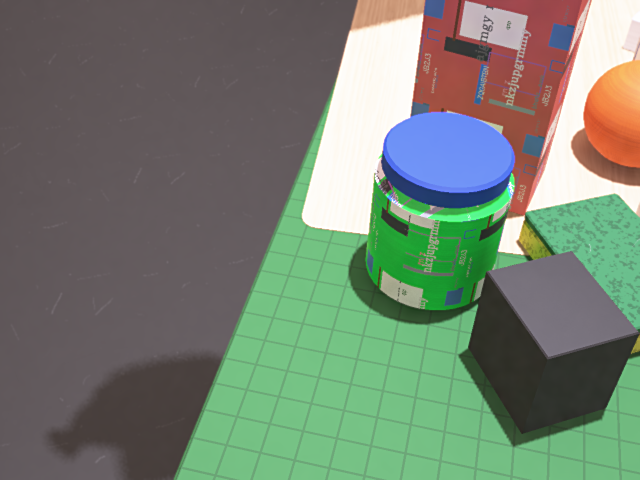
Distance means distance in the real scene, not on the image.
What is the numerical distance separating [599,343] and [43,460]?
1.08 metres

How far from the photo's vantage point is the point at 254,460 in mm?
443

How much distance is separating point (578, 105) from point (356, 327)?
316 millimetres

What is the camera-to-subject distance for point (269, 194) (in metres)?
1.78

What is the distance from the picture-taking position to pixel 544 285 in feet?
1.49

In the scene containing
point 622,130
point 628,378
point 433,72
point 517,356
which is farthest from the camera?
point 622,130

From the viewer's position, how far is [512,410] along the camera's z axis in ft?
1.52

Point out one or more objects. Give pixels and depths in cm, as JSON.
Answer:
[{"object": "jar", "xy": [438, 209], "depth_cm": 46.7}]

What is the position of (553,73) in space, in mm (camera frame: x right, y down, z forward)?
(144, -103, 517)

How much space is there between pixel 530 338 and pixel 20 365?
1.19 meters

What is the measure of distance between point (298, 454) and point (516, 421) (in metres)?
0.12

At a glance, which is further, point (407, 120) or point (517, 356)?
point (407, 120)

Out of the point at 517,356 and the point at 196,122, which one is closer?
the point at 517,356

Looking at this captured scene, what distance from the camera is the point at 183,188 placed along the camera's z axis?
1785mm

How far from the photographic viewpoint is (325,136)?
25.81 inches

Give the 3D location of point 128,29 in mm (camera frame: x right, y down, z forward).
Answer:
(-518, -569, 2267)

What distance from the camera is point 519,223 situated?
588 millimetres

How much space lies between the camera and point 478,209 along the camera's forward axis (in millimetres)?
470
